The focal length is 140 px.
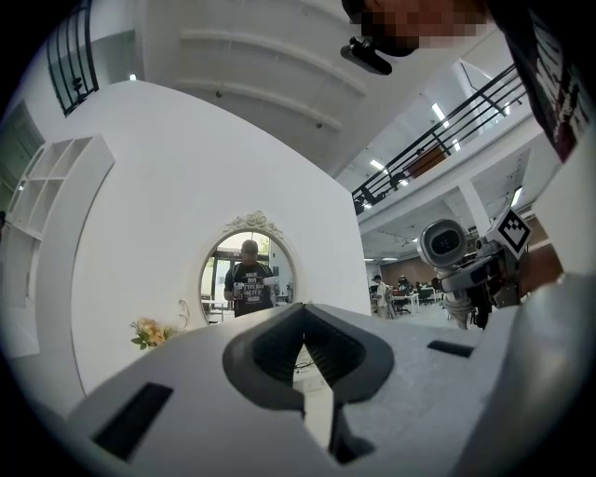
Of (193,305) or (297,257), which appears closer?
(193,305)

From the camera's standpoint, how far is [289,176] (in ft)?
3.07

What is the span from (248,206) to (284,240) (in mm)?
269

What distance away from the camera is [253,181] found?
0.78 meters

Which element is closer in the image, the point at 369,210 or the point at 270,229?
the point at 270,229

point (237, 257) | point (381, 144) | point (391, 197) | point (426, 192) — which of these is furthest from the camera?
point (381, 144)

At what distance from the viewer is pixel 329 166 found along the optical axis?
202.03 inches

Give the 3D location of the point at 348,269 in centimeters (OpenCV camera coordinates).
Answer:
(32.5, 22.2, 90.2)

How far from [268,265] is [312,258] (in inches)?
10.03

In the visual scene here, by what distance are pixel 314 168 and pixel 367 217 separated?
2765mm

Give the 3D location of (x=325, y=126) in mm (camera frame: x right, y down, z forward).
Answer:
(828, -3658, 3902)

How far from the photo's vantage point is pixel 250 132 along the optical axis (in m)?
0.93

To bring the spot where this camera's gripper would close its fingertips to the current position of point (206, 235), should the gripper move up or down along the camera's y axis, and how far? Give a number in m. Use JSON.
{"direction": "up", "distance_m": 0.060}

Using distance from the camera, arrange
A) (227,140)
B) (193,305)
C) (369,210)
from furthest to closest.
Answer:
(369,210)
(227,140)
(193,305)

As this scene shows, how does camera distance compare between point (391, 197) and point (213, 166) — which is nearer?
point (213, 166)

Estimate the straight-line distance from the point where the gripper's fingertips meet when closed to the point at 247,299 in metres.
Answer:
0.60

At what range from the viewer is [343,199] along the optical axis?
44.65 inches

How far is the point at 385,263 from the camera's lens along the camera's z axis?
5974 mm

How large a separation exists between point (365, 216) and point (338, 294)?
3124 mm

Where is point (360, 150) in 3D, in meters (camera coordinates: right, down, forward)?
(2.078, -2.972, 4.168)

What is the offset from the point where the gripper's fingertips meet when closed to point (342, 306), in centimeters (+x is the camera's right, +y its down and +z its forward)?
(24.6, 36.8, 67.4)

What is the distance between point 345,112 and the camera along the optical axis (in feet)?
11.15

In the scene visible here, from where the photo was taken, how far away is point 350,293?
2.765 feet

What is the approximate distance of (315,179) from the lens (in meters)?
1.06

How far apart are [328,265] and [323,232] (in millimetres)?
219

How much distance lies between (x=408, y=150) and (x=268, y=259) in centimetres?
368.6

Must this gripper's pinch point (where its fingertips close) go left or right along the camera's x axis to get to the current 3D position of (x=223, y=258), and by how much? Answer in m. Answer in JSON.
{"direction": "left", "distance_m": 0.365}
